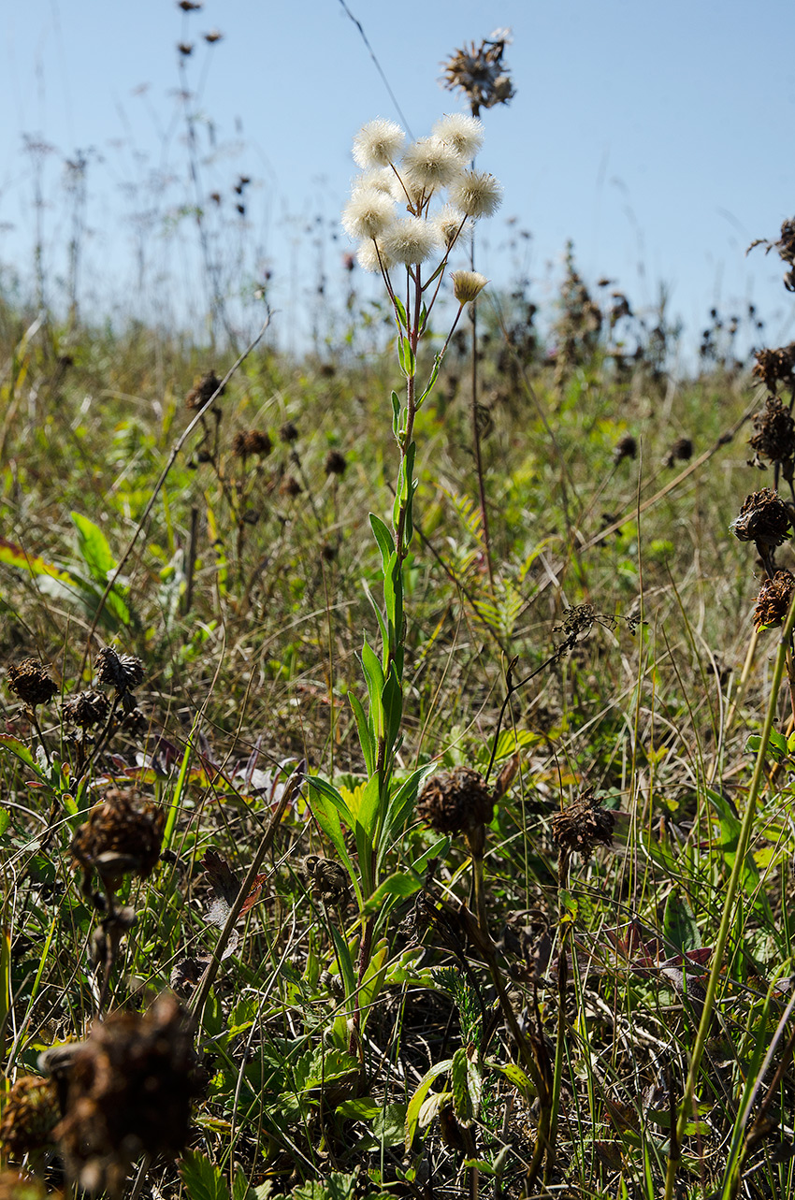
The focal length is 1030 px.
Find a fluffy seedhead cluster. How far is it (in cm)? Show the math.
Location: (419, 195)
Opposite edges: (381, 270), (457, 114)
Span in the image = √((457 − 381)² + (270 − 114)²) = 174 px
True span ≈ 7.0 cm
Depth = focal length × true span ÷ span in the image = 1030 × 7.0 ÷ 174 = 41.4 cm
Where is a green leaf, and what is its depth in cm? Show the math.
Location: (421, 1099)
Opposite edges: (405, 1151), (444, 1059)
Span in the image = √((444 − 405)² + (1151 − 1059)²) = 100 px
True span ≈ 3.6 cm
Depth = focal length × true span ÷ span in the image = 1030 × 3.6 ÷ 100 = 37.1 cm
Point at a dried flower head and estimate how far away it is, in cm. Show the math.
Location: (120, 838)
Opposite edges: (86, 874), (150, 802)
Span in the image = √((150 − 86)² + (874 − 802)²) = 96 px
True span ≈ 2.6 cm
Depth = focal length × true span ÷ span in the image = 1030 × 2.6 ÷ 96 = 27.9 cm
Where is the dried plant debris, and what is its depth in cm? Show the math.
Location: (583, 826)
Opposite edges: (560, 851), (600, 797)
Span in the image = √((600 − 560)² + (851 − 797)²) = 67 px
True span ≈ 2.4 cm
Depth = focal length × true span ÷ span in the image = 1030 × 2.4 ÷ 67 = 36.9 cm
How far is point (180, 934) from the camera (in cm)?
45.6
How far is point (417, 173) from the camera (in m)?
0.409
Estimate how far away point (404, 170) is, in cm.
41.2
